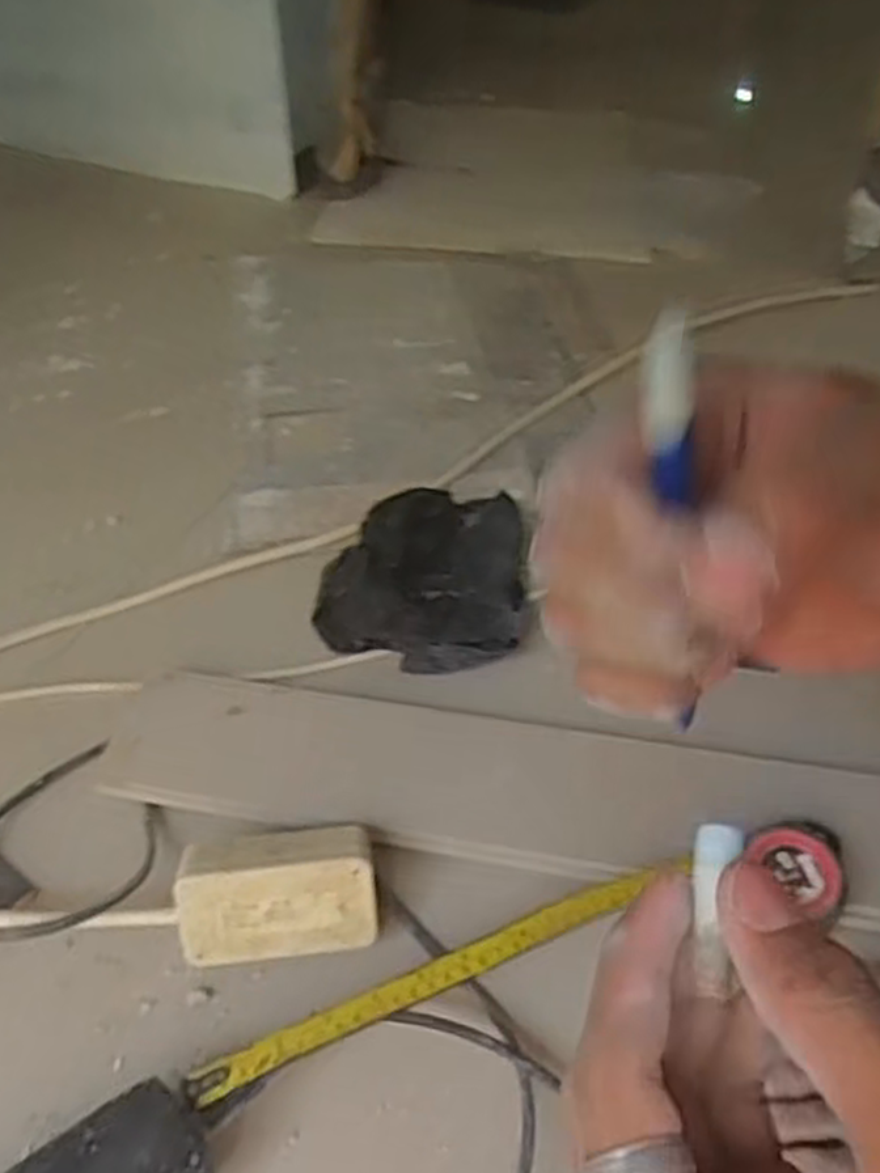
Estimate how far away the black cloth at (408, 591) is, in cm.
76.7
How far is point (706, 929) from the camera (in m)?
0.222
